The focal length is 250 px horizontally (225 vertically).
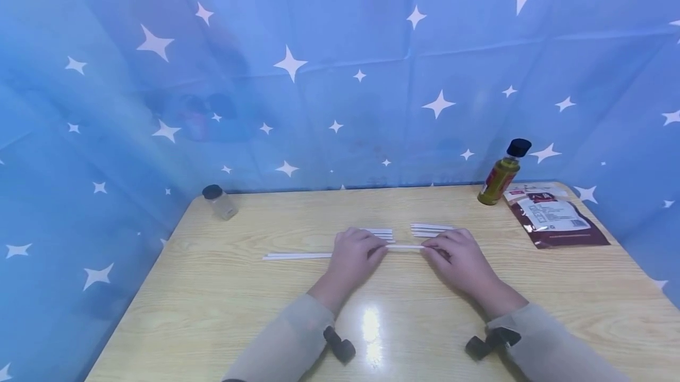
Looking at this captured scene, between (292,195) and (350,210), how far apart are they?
176 mm

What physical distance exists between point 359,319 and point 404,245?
7.38 inches

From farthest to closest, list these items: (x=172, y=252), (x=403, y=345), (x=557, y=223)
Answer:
(x=172, y=252) → (x=557, y=223) → (x=403, y=345)

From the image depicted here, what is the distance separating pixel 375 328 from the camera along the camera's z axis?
435 millimetres

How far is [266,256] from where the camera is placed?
565mm

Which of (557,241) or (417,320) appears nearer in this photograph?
(417,320)

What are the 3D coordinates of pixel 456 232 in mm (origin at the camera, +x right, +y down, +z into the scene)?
(241, 89, 488)

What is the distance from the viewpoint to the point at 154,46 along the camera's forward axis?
1.426ft

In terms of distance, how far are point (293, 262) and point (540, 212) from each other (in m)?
0.558

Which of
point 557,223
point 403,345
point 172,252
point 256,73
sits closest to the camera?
point 403,345

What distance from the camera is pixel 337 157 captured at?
612 mm

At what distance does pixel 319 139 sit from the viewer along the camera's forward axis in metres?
0.573

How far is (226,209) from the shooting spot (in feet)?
2.109

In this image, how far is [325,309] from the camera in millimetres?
424

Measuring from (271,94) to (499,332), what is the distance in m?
0.595

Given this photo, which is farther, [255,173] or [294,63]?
[255,173]

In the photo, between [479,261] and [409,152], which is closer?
[479,261]

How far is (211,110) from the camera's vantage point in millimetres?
546

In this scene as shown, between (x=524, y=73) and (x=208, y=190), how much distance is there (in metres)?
0.702

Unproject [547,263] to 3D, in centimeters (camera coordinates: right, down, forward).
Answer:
(41.4, 15.6, 48.4)

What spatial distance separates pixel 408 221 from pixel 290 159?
332 millimetres

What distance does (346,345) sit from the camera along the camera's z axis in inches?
15.87

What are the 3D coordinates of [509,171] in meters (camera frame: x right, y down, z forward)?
(0.365, -0.045, 0.518)
